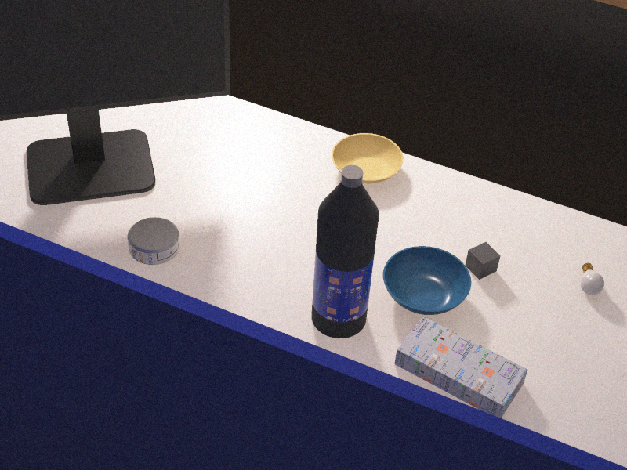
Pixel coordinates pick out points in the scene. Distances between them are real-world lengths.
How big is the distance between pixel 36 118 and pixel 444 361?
92.9 centimetres

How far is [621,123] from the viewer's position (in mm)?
2114

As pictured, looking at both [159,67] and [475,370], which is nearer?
[475,370]

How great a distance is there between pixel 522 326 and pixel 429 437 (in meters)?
0.655

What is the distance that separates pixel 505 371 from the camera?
1.553 metres

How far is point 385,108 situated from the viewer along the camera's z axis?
2355 millimetres

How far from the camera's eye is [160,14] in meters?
1.687

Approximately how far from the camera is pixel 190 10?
1695mm

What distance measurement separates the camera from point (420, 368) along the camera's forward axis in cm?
156.8

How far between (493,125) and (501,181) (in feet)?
0.496

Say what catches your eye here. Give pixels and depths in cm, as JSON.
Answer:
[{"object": "bowl", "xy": [368, 156], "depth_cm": 193.4}, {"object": "bottle", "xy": [344, 257], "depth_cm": 149.9}]

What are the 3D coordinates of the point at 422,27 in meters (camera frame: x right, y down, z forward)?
(0.226, -0.434, 2.170)

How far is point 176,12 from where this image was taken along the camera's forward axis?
169.1 centimetres

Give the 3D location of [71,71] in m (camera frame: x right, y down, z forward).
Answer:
(-0.401, -0.271, 1.724)

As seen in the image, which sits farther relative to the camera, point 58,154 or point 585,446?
point 58,154

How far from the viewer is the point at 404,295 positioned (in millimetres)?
1694

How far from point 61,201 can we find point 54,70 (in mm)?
234

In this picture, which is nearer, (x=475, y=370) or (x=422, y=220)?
(x=475, y=370)
